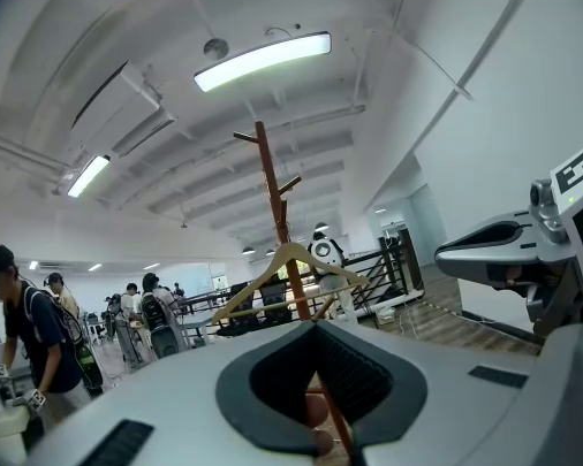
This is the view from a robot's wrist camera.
Q1. Camera-to-point at (181, 132) range (feet)? Round it.
A1. 7

Q2. Camera-to-point at (316, 147) range (feet)? Round it.
A2. 12

Q3. Camera-to-point at (196, 98) range (feet)? Round it.
A3. 6

Q4. Camera-to-point at (154, 233) range (feet)? Round it.
A4. 13

Q5. Camera-to-point at (195, 151) range (feet)? Round it.
A5. 8

